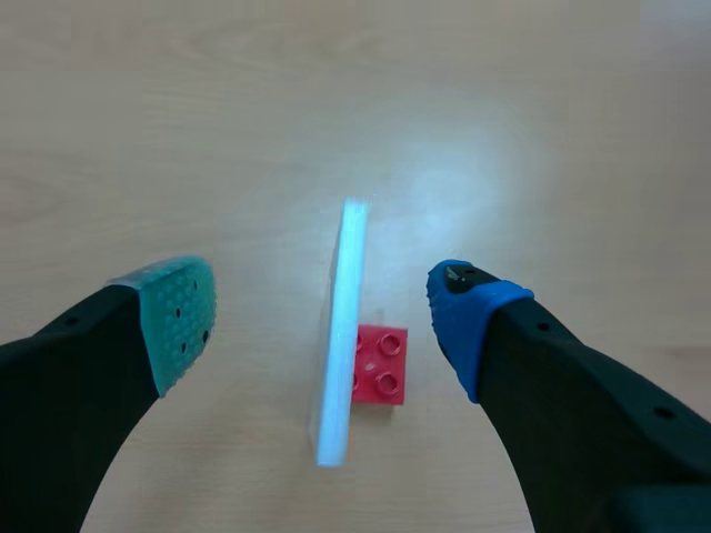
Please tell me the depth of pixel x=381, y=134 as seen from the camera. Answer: Approximately 0.249 m.
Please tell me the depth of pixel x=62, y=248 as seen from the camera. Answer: Approximately 0.213 m.
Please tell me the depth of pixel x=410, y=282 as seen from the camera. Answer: Approximately 0.224 m.
